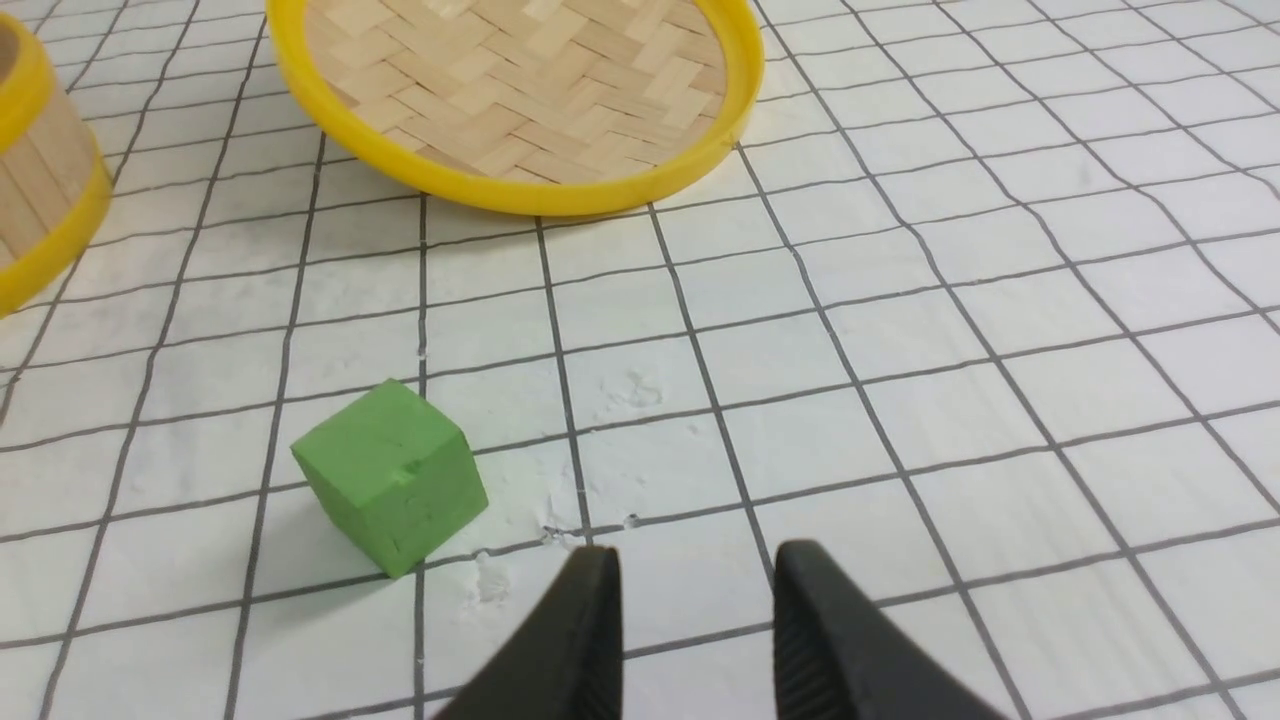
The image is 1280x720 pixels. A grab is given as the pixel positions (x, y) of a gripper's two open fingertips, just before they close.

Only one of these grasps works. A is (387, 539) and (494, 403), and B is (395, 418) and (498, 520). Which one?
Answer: B

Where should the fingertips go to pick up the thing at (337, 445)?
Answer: [[325, 594], [517, 455]]

